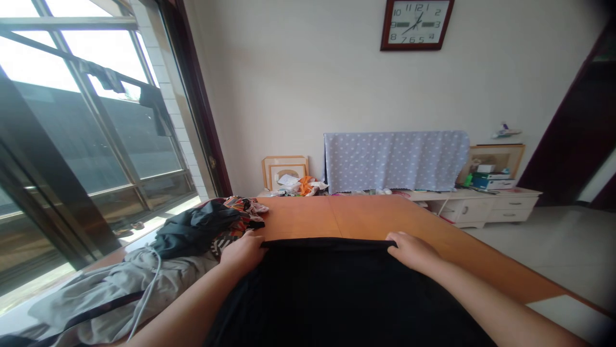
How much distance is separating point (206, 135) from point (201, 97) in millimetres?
357

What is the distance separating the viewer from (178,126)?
1.247m

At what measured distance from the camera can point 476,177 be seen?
5.539 feet

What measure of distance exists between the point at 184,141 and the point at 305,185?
1.133 meters

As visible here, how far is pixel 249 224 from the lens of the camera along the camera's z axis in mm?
621

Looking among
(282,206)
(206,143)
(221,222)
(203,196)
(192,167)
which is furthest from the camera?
(203,196)

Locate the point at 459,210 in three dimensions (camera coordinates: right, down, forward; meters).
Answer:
(1.567, 0.446, 1.610)

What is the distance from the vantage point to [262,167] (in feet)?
5.524

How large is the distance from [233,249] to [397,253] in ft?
1.232

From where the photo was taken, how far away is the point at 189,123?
1.192 metres

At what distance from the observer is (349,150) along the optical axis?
4.469 feet

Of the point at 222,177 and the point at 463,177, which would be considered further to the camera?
the point at 463,177

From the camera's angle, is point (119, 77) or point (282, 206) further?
point (119, 77)

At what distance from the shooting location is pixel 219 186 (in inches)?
57.52

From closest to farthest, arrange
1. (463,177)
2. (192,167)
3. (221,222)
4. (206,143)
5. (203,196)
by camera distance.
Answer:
(221,222) < (206,143) < (192,167) < (203,196) < (463,177)

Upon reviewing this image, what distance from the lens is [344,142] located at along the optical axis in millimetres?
1313

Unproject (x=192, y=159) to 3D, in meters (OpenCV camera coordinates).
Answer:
(-1.041, -0.224, 1.367)

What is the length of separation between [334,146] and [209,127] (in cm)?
103.6

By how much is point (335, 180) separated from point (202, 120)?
50.60 inches

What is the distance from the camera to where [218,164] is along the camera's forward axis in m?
1.375

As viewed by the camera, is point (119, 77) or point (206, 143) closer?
point (206, 143)

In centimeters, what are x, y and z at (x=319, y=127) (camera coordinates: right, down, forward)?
(13.1, -86.2, 198.1)

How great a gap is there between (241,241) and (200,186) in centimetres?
146.1
